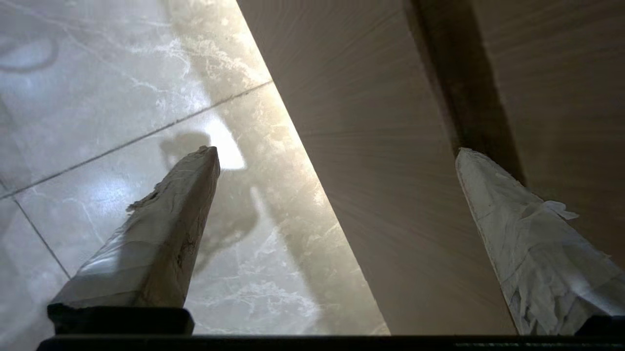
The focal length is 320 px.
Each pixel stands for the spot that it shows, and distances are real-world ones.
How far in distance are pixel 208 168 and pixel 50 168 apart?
0.529m

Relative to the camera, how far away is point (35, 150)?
18.64 inches

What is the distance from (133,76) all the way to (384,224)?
0.467 metres

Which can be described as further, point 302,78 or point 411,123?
point 302,78

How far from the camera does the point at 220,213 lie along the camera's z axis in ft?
1.842

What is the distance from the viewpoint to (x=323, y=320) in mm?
641

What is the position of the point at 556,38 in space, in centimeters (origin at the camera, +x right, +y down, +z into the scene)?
(6.8, -3.8, 8.6)

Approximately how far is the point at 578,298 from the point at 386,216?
198 millimetres

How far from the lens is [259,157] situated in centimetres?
57.2

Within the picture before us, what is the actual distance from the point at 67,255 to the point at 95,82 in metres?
0.281

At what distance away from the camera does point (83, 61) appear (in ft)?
1.578

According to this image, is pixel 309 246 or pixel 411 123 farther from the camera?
pixel 309 246

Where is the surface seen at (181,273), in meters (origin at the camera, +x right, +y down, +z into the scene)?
(-0.035, 0.026, 0.083)

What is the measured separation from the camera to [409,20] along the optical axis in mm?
136

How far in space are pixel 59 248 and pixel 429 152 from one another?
0.584 meters

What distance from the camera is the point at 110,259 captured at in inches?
2.75

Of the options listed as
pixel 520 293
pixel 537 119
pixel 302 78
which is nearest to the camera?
pixel 520 293

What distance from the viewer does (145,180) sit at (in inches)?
20.55

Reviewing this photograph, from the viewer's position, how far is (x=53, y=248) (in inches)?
19.33

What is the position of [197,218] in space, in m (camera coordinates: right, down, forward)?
(-0.035, 0.013, 0.096)

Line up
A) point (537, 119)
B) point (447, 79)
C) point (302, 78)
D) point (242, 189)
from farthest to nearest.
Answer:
point (242, 189) > point (302, 78) > point (447, 79) > point (537, 119)

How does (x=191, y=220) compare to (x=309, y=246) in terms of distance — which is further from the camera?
(x=309, y=246)

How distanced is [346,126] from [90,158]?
45.6cm
